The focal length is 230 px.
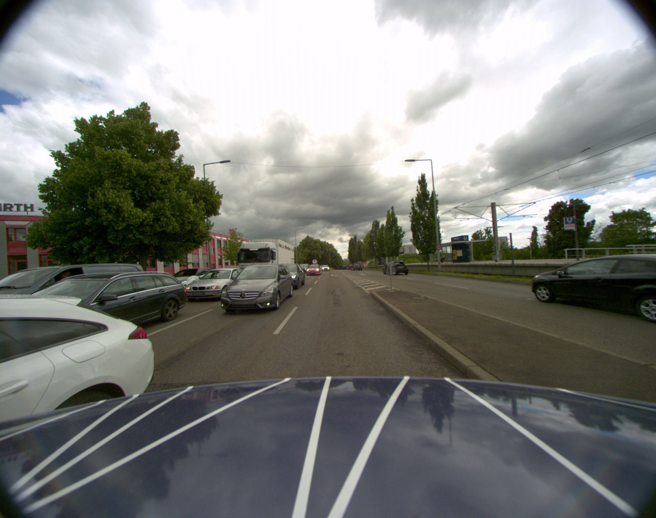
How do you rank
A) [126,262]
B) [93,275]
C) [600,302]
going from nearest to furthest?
[600,302] → [93,275] → [126,262]

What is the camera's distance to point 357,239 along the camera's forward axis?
7468 cm

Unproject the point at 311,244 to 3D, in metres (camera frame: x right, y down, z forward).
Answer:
(-5.89, -5.60, 74.56)

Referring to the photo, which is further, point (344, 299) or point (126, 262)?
point (126, 262)

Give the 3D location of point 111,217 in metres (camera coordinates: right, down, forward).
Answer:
(-10.28, -2.10, 10.86)

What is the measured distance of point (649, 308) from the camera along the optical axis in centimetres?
496

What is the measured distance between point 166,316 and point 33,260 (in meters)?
31.5

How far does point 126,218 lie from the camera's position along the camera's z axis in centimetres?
1082

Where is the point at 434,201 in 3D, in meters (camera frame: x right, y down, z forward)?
(11.19, -6.38, 24.46)

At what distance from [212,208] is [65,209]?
7.88 m

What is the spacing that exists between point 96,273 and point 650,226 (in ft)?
289

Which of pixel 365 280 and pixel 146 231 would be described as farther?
pixel 365 280

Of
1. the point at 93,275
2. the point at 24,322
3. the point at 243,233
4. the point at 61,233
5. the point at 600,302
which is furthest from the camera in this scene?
the point at 243,233

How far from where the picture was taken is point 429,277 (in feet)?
63.3

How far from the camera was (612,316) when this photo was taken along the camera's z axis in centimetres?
600

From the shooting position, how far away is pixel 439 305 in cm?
737

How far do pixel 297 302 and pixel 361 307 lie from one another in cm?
288

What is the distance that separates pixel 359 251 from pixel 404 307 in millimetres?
56583

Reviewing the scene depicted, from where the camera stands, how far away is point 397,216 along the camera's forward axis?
36.2 m

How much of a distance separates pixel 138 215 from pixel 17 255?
25800mm

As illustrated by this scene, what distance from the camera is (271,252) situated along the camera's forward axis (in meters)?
17.2

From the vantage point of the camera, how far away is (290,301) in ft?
32.7

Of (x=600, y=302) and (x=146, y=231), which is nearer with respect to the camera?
(x=600, y=302)
